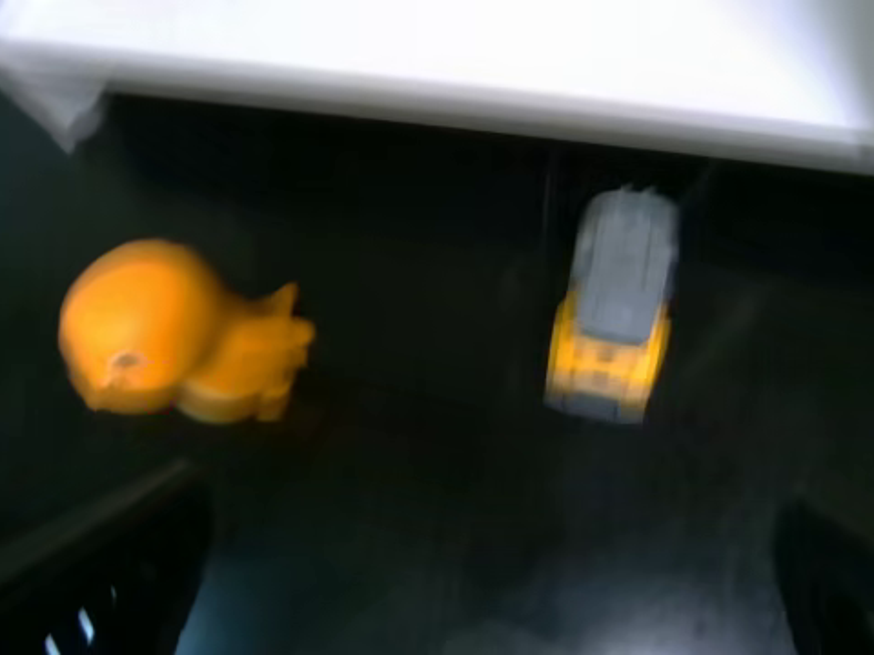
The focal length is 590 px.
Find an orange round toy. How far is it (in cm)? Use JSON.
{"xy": [144, 301], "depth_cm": 25.9}
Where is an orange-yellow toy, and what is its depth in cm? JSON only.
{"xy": [170, 344], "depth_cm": 26.3}
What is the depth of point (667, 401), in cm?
34.1
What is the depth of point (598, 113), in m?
0.30
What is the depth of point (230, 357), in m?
0.30
